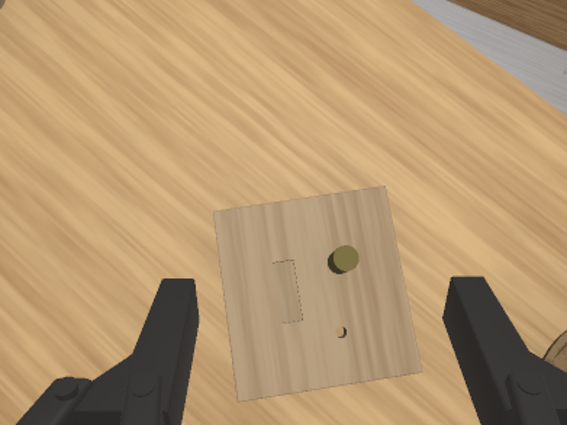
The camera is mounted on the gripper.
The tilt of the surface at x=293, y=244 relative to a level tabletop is 0°.
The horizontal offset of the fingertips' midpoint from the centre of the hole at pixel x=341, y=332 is 0.028 m.
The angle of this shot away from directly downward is 9°.
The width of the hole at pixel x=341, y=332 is 0.006 m.
